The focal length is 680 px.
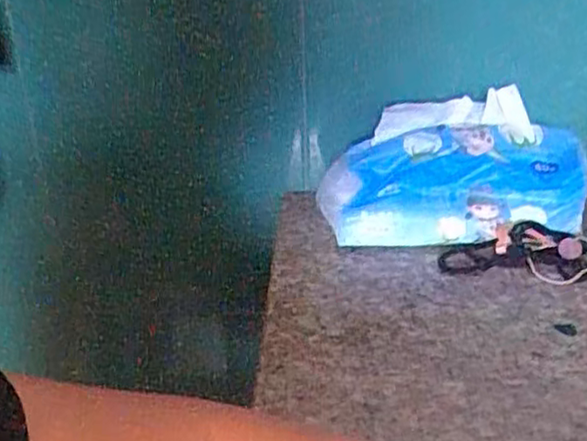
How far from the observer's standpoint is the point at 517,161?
524mm

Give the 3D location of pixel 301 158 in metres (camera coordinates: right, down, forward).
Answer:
(0.007, -0.060, 0.661)

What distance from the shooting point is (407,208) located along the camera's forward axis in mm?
528

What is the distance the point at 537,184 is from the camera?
0.52m

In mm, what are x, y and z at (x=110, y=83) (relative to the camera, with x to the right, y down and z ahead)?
(-79, -59, 291)

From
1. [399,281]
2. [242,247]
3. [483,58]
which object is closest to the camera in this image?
[242,247]

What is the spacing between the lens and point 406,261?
511 millimetres

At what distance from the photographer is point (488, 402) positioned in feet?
1.27

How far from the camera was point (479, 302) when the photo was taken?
47.2 centimetres

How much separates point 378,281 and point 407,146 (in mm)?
106

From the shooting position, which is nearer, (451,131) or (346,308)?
(346,308)

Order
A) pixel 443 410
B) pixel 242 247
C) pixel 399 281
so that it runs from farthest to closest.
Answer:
pixel 399 281
pixel 242 247
pixel 443 410

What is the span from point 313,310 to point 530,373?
144mm

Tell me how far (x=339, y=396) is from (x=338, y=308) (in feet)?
0.28

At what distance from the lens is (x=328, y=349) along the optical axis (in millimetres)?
436

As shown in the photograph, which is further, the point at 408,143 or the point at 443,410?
the point at 408,143

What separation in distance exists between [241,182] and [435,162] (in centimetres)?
19.4

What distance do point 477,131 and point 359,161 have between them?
90mm

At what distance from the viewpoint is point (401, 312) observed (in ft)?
1.52

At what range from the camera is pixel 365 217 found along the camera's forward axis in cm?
52.6

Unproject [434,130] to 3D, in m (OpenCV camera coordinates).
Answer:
(0.106, -0.068, 0.521)

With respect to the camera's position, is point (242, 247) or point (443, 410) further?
point (242, 247)

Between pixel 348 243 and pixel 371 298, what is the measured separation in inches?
2.52
